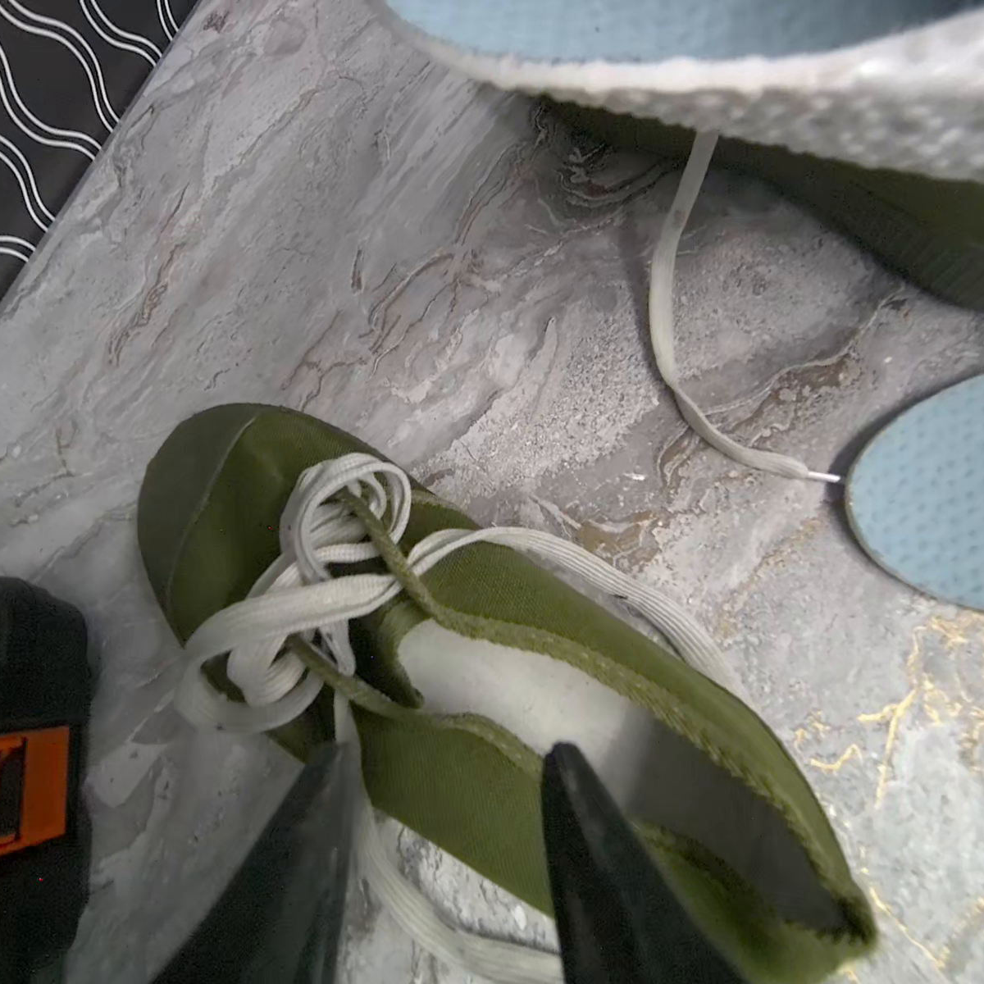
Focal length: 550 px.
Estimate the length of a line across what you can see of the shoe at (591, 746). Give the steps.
True span ≈ 24.7 cm
Edge pixels: (139, 501), (862, 893)
Span in pixels = sqrt((862 - 139)^2 + (893 - 501)^2) = 822 px
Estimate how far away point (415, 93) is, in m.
0.310
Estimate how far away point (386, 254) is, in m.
0.281
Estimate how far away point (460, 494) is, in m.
0.234
